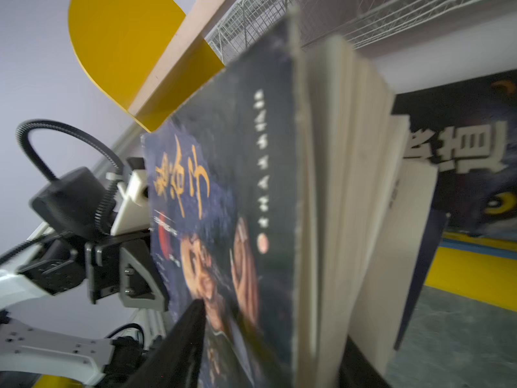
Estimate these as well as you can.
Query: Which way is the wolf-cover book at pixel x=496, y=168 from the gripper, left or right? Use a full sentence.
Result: With respect to the fingers, the wolf-cover book at pixel x=496, y=168 is located on the right.
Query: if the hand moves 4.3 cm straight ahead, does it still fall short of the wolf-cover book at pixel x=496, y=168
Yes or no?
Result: yes
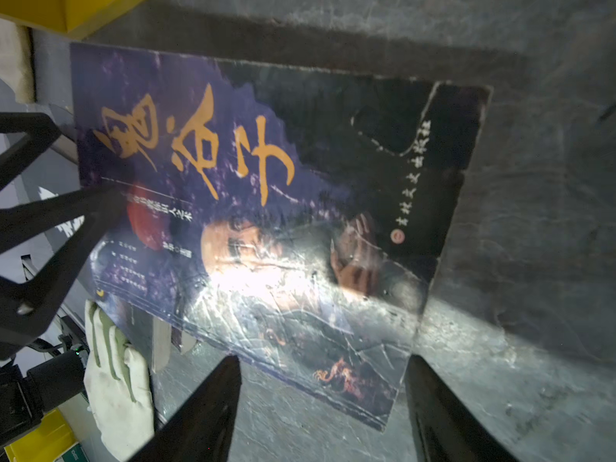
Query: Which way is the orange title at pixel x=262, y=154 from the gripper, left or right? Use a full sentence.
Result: With respect to the fingers, the orange title at pixel x=262, y=154 is located on the left.
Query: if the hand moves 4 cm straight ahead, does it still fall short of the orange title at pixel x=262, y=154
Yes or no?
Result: yes
